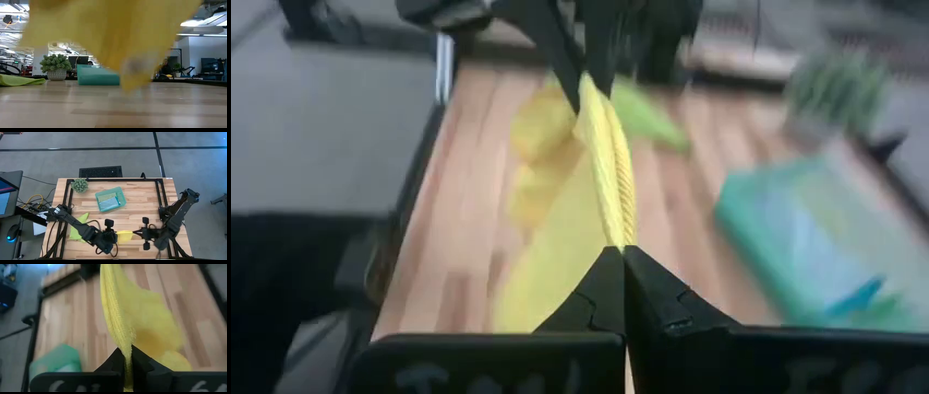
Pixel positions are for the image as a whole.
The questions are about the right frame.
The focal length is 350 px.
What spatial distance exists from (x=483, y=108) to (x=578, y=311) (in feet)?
1.777

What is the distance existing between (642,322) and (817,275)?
41.1 centimetres

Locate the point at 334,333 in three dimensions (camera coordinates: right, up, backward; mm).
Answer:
(-230, -125, -325)

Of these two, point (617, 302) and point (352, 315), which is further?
point (352, 315)

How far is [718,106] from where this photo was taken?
0.665 metres

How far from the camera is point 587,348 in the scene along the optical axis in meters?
0.035

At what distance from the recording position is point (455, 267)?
0.384m

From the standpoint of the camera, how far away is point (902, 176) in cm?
59.1

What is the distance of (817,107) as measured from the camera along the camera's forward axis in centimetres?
57.0

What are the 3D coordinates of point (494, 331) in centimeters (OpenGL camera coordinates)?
(-8.6, -13.1, -34.7)

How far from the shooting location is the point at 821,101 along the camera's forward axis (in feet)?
1.853

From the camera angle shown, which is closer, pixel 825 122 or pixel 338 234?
pixel 338 234

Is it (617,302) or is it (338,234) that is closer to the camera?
(617,302)

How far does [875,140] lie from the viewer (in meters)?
0.638

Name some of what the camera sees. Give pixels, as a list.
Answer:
- yellow towel [597,180]

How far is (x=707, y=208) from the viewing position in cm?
49.6

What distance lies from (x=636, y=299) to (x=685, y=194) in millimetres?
447
